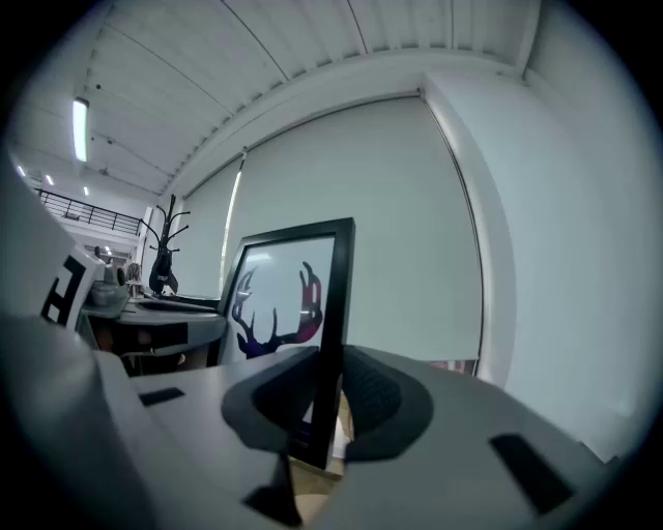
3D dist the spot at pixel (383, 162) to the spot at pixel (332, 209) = 41 centimetres.
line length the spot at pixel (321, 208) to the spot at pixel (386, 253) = 44 centimetres.
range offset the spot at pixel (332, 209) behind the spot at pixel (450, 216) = 22 centimetres.
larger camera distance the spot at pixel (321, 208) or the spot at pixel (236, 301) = The spot at pixel (321, 208).
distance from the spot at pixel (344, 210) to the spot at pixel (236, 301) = 76 centimetres.
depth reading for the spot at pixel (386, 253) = 71 centimetres.
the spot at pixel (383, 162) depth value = 77 centimetres.
